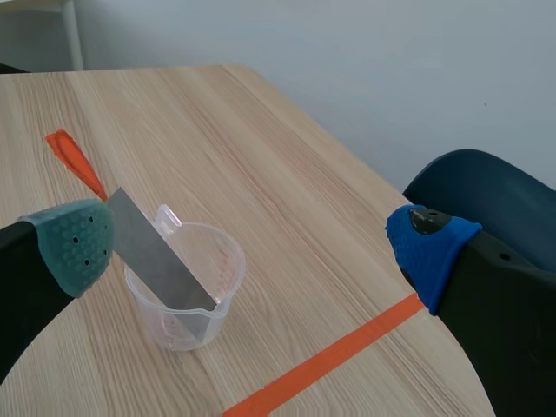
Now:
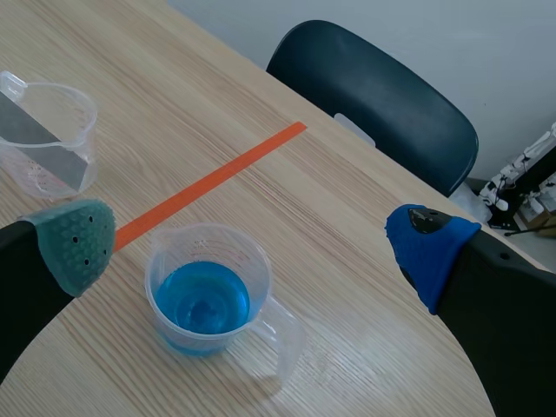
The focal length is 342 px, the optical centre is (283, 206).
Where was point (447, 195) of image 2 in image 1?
out of view
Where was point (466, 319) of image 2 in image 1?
on the gripper
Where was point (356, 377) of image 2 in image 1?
out of view
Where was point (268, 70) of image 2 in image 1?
[405, 194]
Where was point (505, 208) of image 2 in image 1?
out of view
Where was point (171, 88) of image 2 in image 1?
[309, 214]
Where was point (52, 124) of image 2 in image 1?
[193, 262]
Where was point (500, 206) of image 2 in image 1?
out of view
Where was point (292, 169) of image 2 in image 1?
[444, 344]
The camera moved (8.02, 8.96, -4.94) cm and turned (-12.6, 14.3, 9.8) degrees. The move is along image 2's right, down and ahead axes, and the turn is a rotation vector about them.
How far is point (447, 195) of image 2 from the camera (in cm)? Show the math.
In image 1: out of view, so can't triangulate
Estimated depth ~ 55.5 cm
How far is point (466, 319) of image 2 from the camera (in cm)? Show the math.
In image 1: it moves with the camera, so can't triangulate
Estimated depth ~ 8.5 cm
